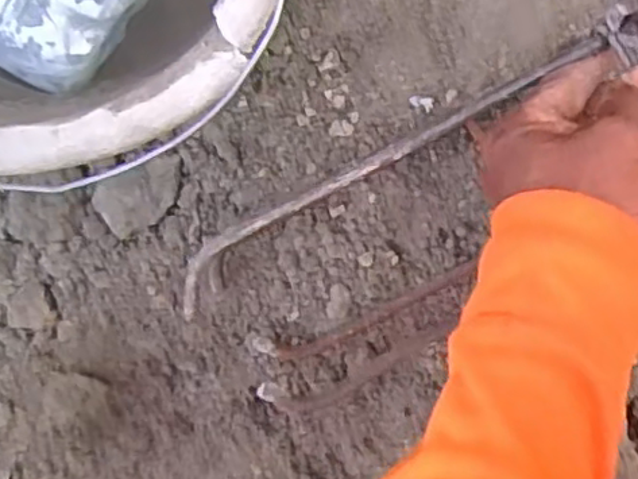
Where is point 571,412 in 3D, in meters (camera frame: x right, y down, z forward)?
(0.091, 0.061, 0.293)

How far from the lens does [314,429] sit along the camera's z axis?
1.557 feet

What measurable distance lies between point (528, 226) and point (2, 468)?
1.188 ft

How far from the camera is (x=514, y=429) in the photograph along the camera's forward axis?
0.284 meters

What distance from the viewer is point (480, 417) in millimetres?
295

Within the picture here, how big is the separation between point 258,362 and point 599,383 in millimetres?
226

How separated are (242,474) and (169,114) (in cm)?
26.5

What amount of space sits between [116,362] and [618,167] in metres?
0.314

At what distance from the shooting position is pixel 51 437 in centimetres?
50.3

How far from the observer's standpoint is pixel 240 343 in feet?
1.579

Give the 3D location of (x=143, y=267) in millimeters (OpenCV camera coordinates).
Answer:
(-105, 16, 488)

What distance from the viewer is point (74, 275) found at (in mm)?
493

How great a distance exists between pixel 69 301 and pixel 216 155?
0.127 m

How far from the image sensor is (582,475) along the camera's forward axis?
0.960ft

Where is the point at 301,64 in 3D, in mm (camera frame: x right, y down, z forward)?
(-10, -104, 470)

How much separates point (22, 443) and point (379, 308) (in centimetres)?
23.5

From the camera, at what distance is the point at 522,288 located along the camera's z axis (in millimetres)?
309

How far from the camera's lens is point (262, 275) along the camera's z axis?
1.576 ft
